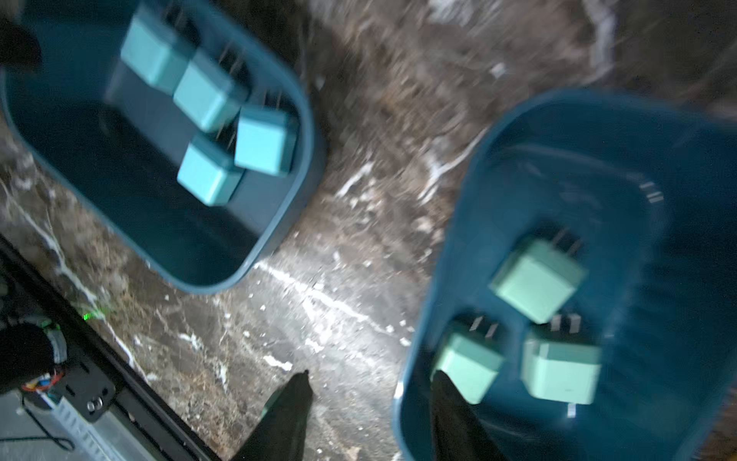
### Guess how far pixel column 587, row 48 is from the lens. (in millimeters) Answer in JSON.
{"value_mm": 184}

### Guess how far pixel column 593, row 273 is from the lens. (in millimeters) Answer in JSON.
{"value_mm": 200}

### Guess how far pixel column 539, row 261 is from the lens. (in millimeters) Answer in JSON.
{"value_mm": 185}

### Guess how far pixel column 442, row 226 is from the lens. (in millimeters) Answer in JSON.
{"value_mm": 217}

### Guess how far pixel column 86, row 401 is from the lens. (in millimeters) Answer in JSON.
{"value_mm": 289}

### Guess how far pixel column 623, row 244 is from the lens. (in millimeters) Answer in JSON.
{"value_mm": 194}

